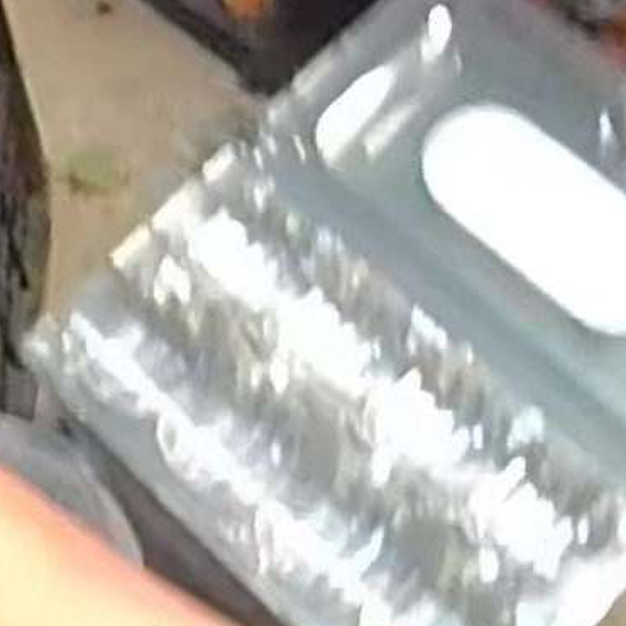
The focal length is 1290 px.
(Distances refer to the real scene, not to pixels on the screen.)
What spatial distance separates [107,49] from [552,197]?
0.383 m

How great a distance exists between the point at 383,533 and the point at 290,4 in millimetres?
424

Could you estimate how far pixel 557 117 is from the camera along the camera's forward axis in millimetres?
620

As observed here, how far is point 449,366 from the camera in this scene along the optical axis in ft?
1.857

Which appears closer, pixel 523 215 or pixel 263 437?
pixel 263 437

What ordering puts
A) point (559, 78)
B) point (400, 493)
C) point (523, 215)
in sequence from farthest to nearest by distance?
point (523, 215) > point (559, 78) > point (400, 493)

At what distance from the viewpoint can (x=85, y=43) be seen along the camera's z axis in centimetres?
93.0

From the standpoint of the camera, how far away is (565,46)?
621 mm

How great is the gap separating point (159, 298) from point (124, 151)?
0.327m

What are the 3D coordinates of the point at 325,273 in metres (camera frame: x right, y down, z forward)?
(0.006, -0.018, 0.587)

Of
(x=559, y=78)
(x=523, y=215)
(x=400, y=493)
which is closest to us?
(x=400, y=493)

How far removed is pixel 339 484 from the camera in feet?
1.801

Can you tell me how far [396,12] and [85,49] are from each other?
1.162 feet

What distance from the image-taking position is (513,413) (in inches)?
22.20

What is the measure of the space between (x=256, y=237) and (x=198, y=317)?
0.154 feet

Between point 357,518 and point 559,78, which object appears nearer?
point 357,518

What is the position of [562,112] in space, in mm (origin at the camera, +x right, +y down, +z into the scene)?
(120, -96, 620)

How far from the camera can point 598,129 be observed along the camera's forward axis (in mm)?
618

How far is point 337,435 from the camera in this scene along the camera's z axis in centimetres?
55.2

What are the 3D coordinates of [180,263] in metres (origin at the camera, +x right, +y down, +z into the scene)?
(-0.060, -0.022, 0.589)

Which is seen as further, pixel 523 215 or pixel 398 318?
pixel 523 215

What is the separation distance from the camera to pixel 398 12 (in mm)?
641

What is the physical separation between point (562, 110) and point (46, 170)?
37.0 cm
